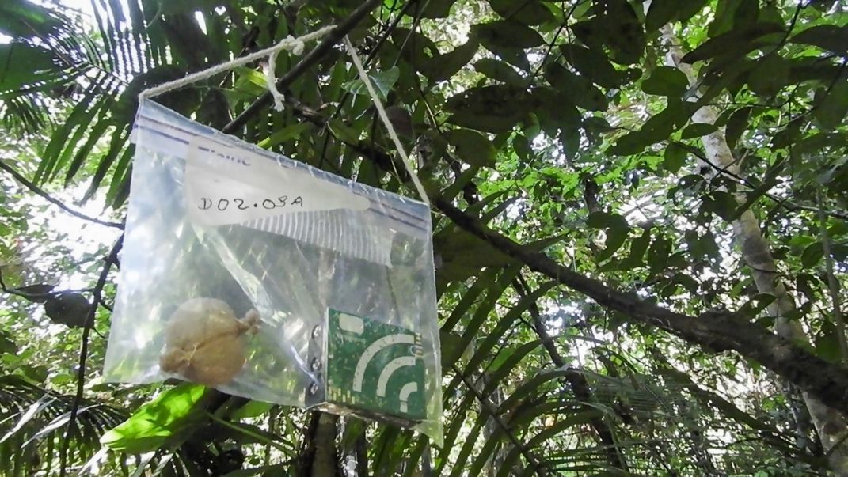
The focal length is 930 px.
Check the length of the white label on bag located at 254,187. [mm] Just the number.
101

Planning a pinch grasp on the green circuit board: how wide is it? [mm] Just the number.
53

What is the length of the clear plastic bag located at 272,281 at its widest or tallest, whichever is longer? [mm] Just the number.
189

